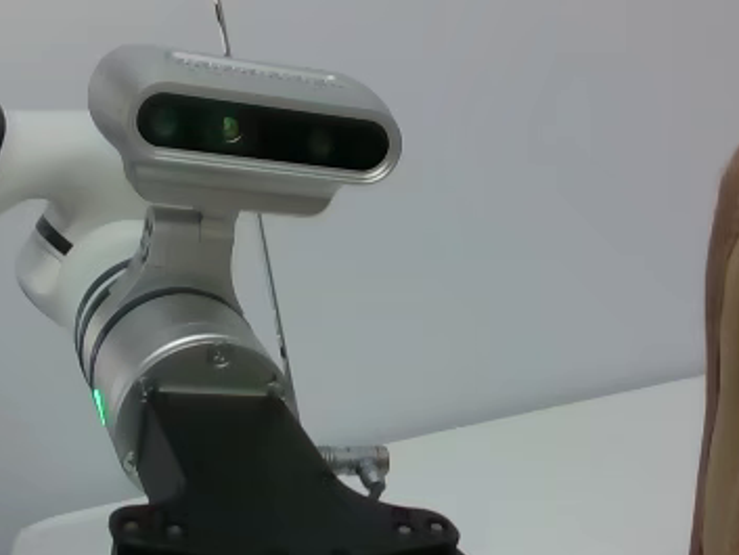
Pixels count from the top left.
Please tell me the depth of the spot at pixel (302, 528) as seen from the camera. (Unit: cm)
approx. 33.1cm
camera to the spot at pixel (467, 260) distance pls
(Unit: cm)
approx. 84.3cm
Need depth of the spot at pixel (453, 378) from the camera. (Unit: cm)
approx. 85.2cm
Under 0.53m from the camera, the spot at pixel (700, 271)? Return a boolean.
false
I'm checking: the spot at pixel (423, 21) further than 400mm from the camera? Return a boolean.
true
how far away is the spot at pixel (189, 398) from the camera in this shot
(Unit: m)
approx. 0.400m
